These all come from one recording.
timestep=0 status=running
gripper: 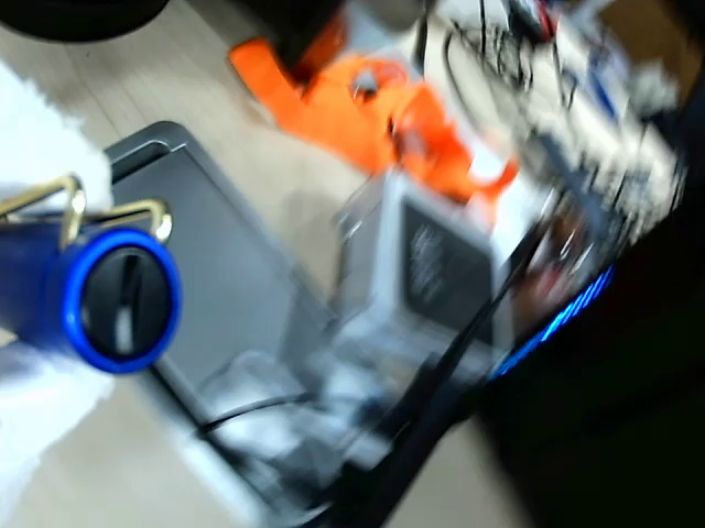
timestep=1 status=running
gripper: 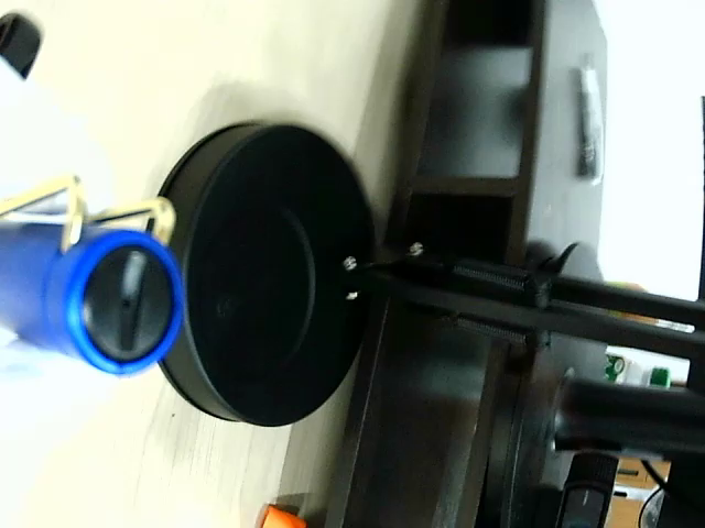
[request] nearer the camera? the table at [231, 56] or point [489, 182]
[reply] The table at [231, 56], I think.
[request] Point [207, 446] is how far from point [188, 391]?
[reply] It's about 3.8cm.
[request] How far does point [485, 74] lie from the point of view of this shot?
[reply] The depth is 43.4cm.
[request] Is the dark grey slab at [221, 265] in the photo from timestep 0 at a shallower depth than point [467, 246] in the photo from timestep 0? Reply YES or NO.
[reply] YES
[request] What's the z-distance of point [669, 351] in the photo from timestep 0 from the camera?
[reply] 28.8cm, roughly.
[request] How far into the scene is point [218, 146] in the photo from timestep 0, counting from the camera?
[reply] Roughly 34.6cm.
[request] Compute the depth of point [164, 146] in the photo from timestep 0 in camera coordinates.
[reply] I'd estimate 32.2cm.
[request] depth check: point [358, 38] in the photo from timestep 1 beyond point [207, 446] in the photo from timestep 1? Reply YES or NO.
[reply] YES
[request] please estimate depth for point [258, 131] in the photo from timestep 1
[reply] Roughly 28.8cm.
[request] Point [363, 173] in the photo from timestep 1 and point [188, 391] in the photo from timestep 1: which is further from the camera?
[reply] Point [363, 173] in the photo from timestep 1.
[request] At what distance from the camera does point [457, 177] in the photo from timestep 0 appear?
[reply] Around 44.2cm.
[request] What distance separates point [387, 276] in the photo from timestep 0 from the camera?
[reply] Approximately 32.9cm.
